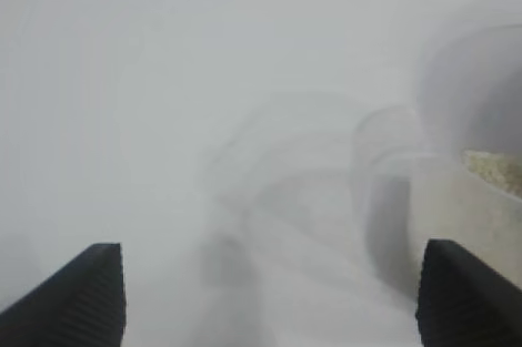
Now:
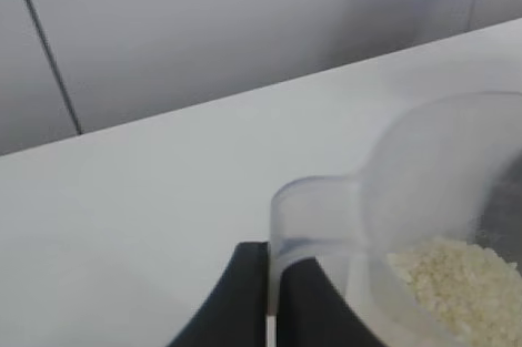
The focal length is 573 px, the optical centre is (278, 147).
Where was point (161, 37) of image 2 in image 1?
out of view
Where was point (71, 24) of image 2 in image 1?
out of view
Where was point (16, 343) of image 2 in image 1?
[129, 70]
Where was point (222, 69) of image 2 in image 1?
out of view
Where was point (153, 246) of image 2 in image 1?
[283, 13]
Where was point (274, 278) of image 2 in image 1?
on the gripper
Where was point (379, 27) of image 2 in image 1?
out of view
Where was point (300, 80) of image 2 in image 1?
out of view
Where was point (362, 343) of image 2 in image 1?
on the gripper
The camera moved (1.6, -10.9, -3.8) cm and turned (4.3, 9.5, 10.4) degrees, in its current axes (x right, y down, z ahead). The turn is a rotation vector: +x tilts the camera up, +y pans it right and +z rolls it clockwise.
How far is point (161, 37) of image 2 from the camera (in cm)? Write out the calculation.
In image 1: out of view, so can't triangulate
Depth by eye ~ 47.7 cm
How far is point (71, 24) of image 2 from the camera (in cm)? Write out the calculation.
In image 1: out of view, so can't triangulate
Depth by eye ~ 44.1 cm
